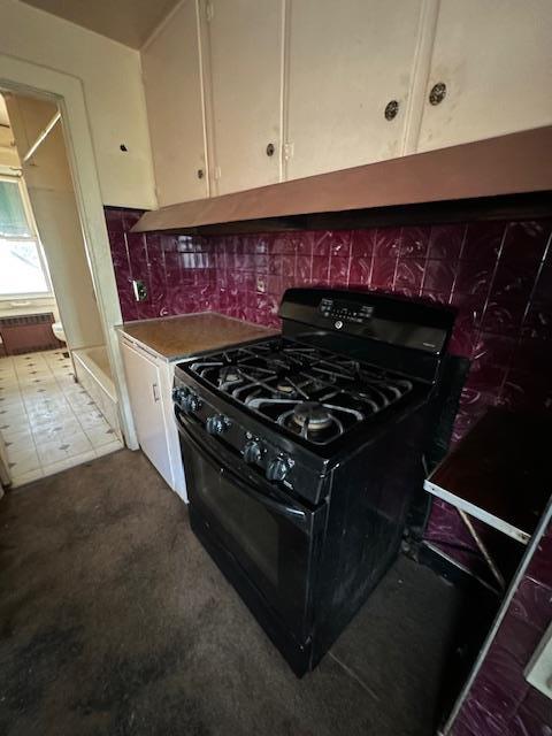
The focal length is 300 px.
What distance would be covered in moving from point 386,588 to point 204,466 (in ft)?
3.24

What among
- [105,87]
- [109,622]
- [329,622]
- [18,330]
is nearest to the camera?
[329,622]

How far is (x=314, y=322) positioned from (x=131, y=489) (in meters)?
1.50

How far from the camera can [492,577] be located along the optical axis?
1.23 metres

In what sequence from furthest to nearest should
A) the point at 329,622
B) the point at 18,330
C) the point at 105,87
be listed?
the point at 18,330 → the point at 105,87 → the point at 329,622

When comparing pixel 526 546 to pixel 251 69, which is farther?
pixel 251 69

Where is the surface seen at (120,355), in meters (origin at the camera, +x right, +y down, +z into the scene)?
(-1.01, -0.08, 1.91)

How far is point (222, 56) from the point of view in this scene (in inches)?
43.3

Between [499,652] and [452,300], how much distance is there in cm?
97

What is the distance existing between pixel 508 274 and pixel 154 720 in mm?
1787

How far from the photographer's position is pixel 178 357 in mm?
1330

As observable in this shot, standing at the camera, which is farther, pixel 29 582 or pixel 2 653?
pixel 29 582

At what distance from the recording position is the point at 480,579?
1.25 meters

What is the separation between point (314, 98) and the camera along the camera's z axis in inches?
34.4

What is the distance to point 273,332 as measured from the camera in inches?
67.0

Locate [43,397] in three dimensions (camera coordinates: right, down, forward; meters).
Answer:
(-2.31, 0.29, 2.95)

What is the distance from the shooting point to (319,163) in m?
0.91

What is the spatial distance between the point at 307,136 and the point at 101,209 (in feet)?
4.36

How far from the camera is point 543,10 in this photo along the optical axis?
52 centimetres

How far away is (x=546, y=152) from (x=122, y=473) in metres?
2.33

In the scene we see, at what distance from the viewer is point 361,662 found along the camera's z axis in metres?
1.06

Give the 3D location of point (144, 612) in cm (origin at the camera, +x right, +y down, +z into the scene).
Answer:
(-53, 99, 120)

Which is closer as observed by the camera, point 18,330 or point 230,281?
point 230,281
